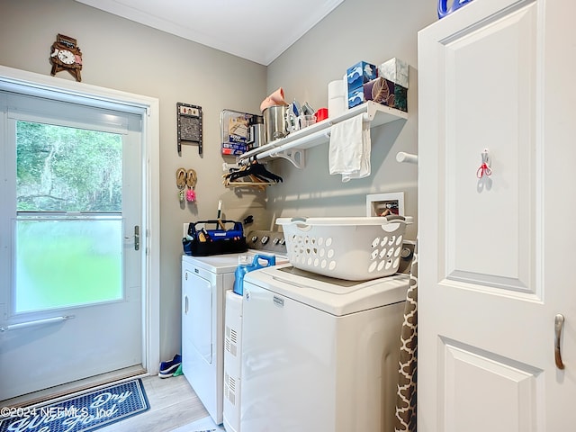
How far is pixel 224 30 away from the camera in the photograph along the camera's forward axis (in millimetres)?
2338

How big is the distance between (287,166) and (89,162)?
149 cm

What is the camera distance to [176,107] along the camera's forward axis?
91.4 inches

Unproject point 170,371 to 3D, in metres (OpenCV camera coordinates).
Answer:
(-0.89, 1.17, 2.21)

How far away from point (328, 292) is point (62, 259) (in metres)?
2.02

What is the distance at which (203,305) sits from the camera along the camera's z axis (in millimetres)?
1804

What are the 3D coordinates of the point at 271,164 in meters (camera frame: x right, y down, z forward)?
(-0.15, -0.47, 2.66)

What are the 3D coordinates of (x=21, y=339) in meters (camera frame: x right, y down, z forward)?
(-1.76, 0.82, 1.93)

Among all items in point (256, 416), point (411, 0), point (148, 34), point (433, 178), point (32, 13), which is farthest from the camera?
point (148, 34)

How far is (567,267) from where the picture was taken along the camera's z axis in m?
0.64

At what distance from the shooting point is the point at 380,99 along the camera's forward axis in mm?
1454

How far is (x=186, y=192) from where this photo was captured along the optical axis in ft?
7.72

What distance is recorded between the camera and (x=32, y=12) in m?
1.83

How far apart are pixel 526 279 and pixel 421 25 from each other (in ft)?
4.48

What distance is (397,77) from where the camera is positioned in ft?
4.95

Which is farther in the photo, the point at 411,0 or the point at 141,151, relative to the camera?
the point at 141,151

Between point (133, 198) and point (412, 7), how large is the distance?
7.33 feet

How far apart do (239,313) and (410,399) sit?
82 centimetres

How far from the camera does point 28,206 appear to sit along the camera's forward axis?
1.95 meters

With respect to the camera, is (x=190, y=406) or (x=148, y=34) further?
(x=148, y=34)

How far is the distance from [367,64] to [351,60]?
0.42 metres

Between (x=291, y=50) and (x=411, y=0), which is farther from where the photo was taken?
(x=291, y=50)

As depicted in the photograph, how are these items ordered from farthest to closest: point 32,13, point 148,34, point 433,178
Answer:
1. point 148,34
2. point 32,13
3. point 433,178
